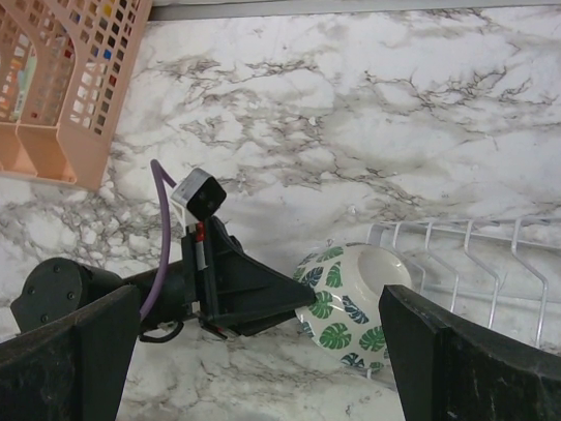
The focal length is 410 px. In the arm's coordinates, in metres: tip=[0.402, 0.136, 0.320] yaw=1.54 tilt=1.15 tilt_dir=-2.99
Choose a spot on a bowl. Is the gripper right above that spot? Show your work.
Bowl: pixel (349, 297)
Going straight down, the gripper lands at: (355, 316)
Offset right in the image ≈ -0.003 m
Offset up in the image ≈ 0.015 m
Image right, in the arm's axes = (cos(yaw), sin(yaw)) = (cos(1.54), sin(1.54)) = (0.031, 1.000)
Image up, in the arm's axes = (-sin(yaw), cos(yaw)) = (-1.000, 0.031)
Move = offset right × image right + offset up × image up = -0.003 × (0.031, 1.000) + 0.015 × (-1.000, 0.031) = (-0.015, -0.003) m
New position = tip + move = (0.402, 0.136) + (-0.015, -0.003) = (0.387, 0.133) m
Length of the move = √((-0.015)² + (-0.003)²) = 0.015 m
Lined up (within 0.02 m)? 0.015 < 0.02, so yes
